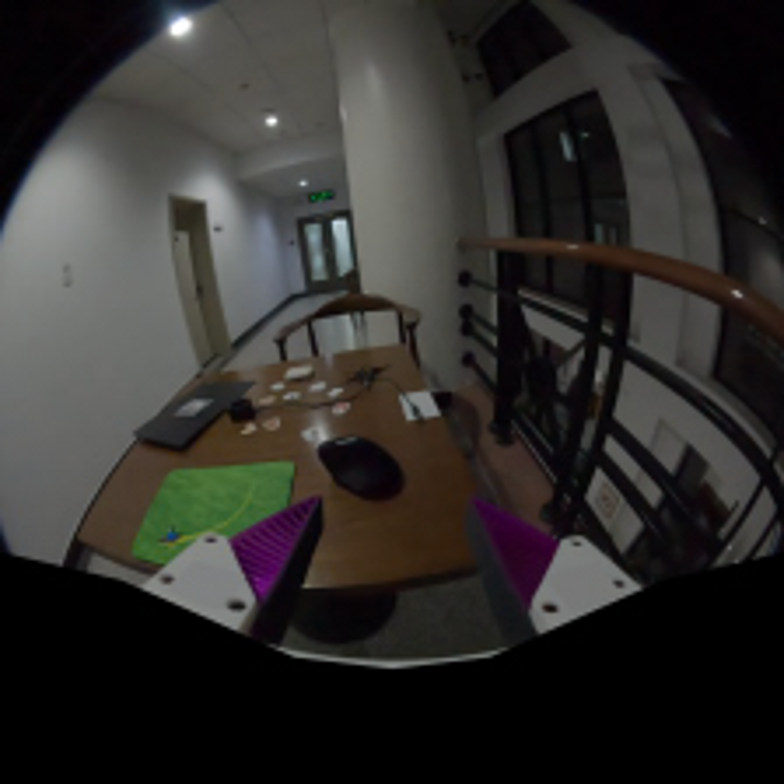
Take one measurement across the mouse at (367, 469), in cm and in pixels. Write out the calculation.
Real span ≈ 9.6 cm
Edge pixels: (327, 469), (400, 469)
Apparent span = 400 - 327 = 73 px
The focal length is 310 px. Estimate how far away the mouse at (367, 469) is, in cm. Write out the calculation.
Distance from the camera = focal length * real span / apparent span = 310 * 9.6 / 73 = 40.8 cm
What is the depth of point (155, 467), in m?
0.447
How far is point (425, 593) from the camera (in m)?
0.906
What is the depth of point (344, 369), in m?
0.776
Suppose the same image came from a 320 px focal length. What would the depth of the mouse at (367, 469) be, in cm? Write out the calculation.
Distance from the camera = focal length * real span / apparent span = 320 * 9.6 / 73 = 42.1 cm
